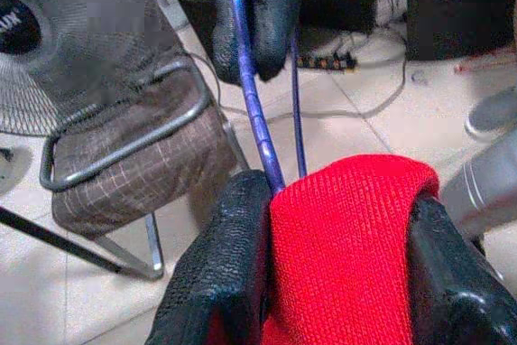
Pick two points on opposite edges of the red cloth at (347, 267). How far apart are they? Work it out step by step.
True size ≈ 2.7 cm
Opposite edges: (273, 263), (406, 271)
Apparent size = √((406 − 273)² + (271 − 263)²) = 133 px
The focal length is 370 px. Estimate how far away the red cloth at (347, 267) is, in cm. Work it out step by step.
Distance from the camera = focal length × true size ÷ apparent size = 370 × 2.7 ÷ 133 = 7.5 cm
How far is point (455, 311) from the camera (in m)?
0.06
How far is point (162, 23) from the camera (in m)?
0.99
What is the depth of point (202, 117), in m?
0.83
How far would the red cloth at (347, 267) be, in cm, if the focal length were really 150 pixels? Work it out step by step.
Distance from the camera = focal length × true size ÷ apparent size = 150 × 2.7 ÷ 133 = 3.0 cm
